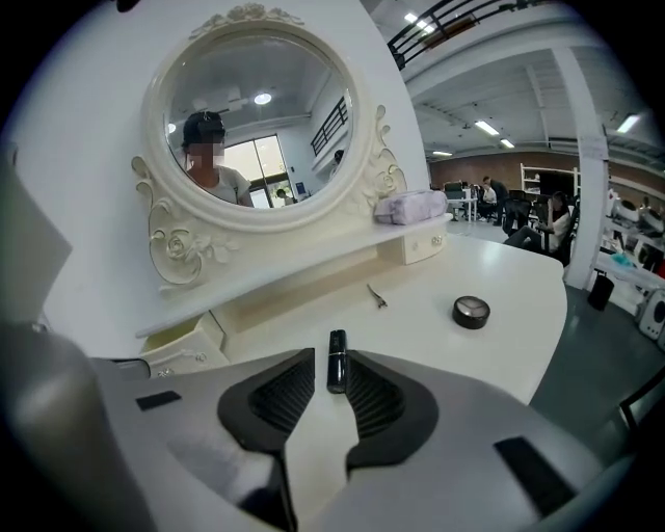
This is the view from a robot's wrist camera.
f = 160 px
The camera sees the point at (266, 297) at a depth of 34.8 centimetres.
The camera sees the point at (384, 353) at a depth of 16.6 centimetres.
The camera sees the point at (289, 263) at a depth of 26.2 centimetres.
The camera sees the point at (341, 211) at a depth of 35.9 centimetres.
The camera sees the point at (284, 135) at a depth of 401.2 centimetres.
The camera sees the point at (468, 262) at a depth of 28.2 centimetres.
